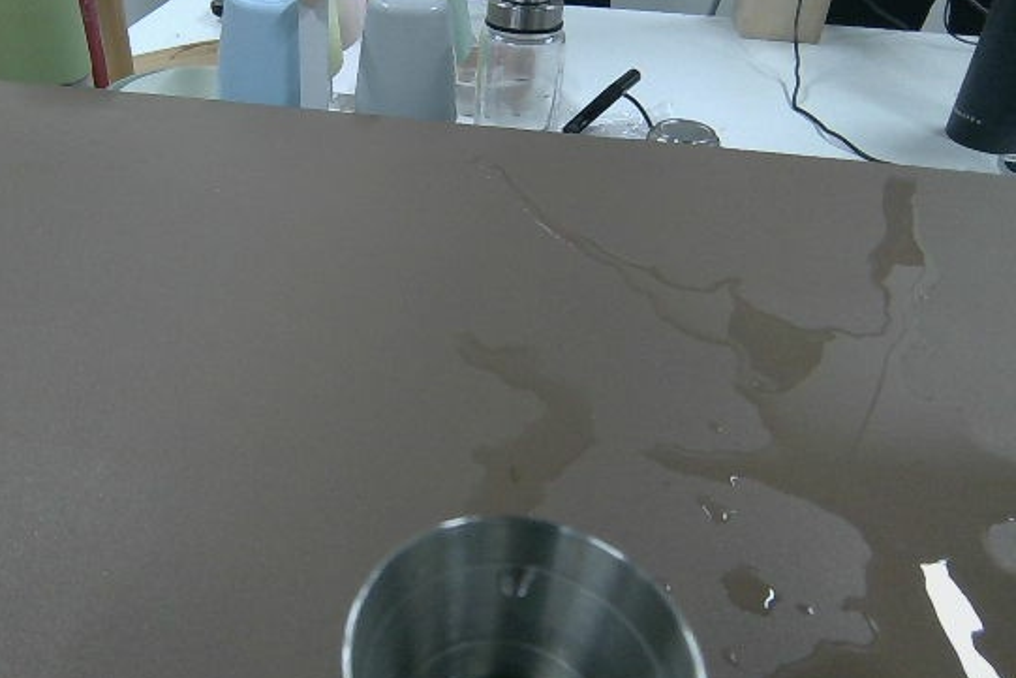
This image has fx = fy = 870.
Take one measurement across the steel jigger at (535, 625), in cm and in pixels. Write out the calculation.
Physical size ~ 4.6 cm
Edge pixels: (344, 625), (688, 625)
Size in pixels = 688 - 344 = 344 px
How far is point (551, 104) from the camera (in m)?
0.600
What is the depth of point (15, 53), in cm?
61.4
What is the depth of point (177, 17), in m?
1.052
